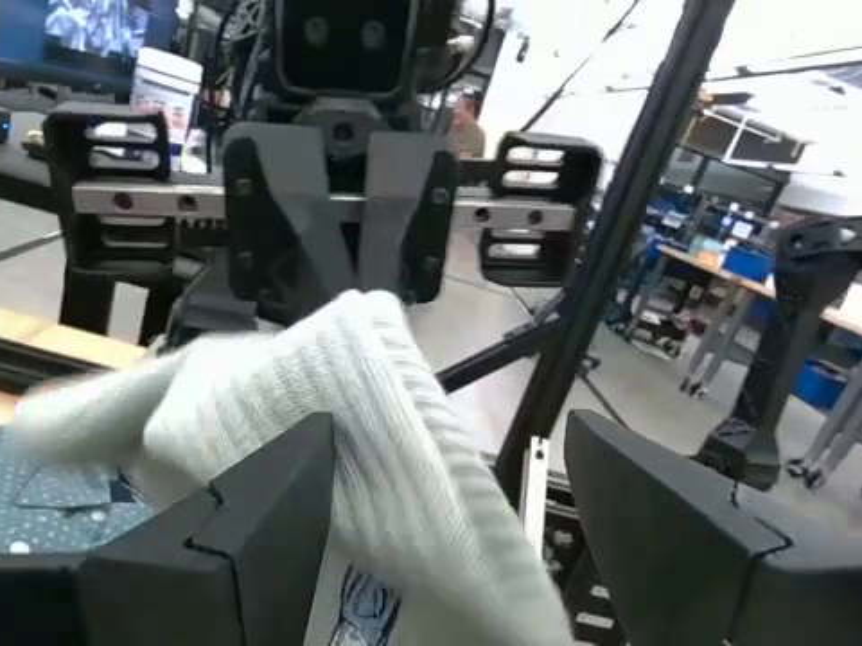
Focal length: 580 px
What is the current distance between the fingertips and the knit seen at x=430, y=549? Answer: About 2.1 centimeters straight-line.
